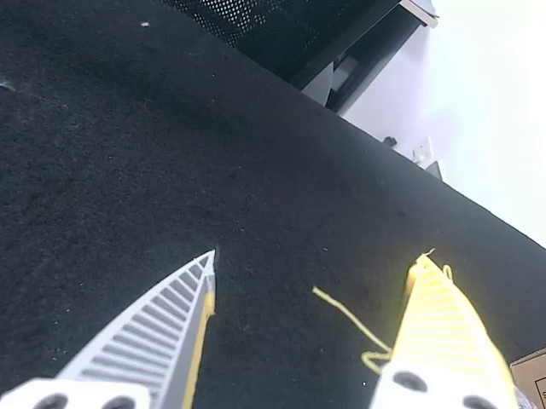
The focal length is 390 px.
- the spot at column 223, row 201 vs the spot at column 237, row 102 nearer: spot at column 223, row 201
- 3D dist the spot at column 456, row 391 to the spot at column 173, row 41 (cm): 34.4
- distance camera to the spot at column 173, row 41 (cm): 34.4
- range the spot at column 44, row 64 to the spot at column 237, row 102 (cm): 14.7
